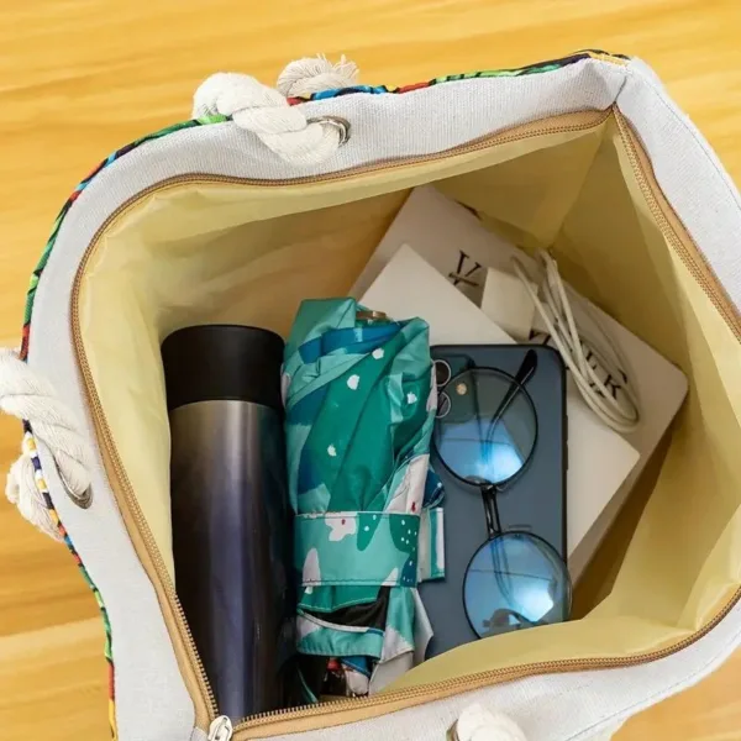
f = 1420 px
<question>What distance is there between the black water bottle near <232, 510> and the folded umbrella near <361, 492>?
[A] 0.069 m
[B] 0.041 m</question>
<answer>A</answer>
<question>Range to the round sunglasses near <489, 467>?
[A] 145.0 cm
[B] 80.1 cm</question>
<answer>B</answer>
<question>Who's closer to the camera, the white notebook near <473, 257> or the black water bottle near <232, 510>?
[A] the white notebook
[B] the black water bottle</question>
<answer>B</answer>
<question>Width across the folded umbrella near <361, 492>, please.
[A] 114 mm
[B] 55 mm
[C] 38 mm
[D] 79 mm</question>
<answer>D</answer>
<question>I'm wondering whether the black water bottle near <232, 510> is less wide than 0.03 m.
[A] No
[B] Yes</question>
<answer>A</answer>
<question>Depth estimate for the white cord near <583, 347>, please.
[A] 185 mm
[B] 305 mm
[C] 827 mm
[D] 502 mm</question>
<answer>C</answer>
